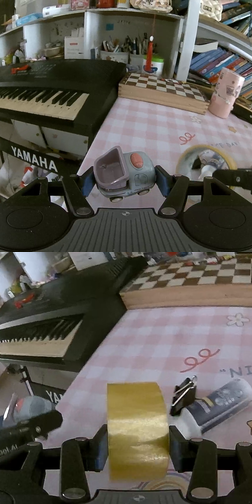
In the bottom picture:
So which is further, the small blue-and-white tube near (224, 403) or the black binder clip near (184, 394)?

the black binder clip

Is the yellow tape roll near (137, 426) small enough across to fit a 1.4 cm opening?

no

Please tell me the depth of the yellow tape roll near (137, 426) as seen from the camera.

12.6 cm

